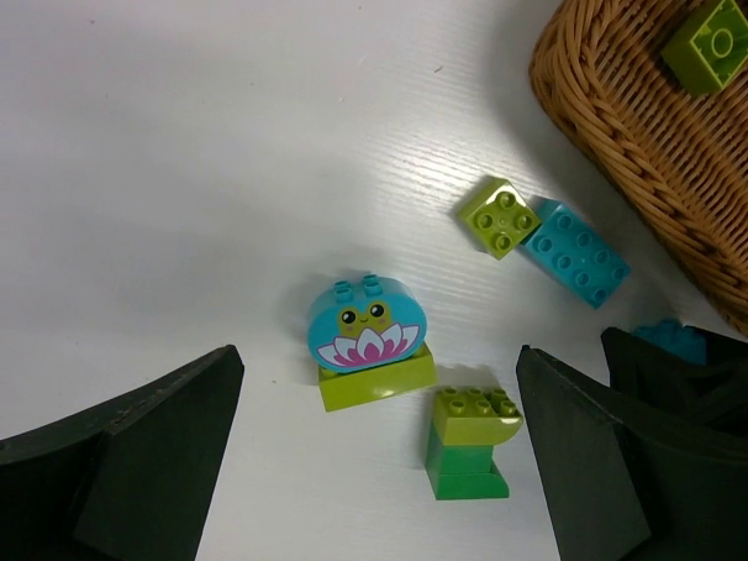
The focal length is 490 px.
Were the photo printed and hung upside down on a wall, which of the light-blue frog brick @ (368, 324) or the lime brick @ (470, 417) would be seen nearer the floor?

the light-blue frog brick

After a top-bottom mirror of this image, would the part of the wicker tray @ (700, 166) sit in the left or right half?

right

